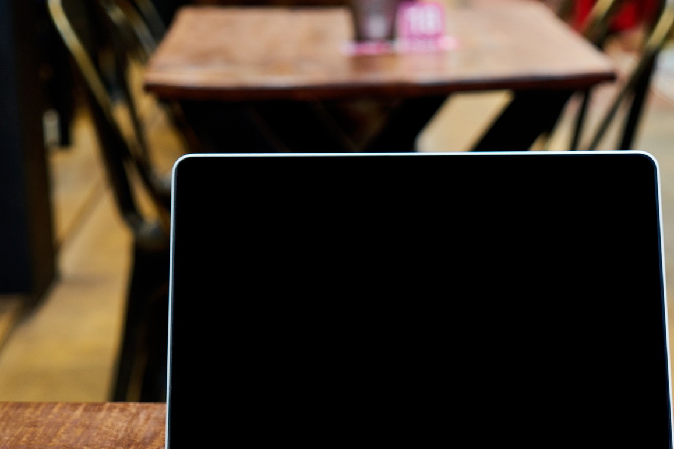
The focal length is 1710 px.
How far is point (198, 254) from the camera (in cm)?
104.5
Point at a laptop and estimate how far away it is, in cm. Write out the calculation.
Pixel: (422, 398)
Opposite edges: (172, 376), (668, 421)
Size in the image = √((668 - 172)² + (421 - 376)²) = 498 px
Actual size ≈ 30.4 cm
Distance from the camera = focal length · actual size / size in the image = 1710 · 30.4 / 498 = 104.4 cm
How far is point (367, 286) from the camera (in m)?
1.05
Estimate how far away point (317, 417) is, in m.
1.04
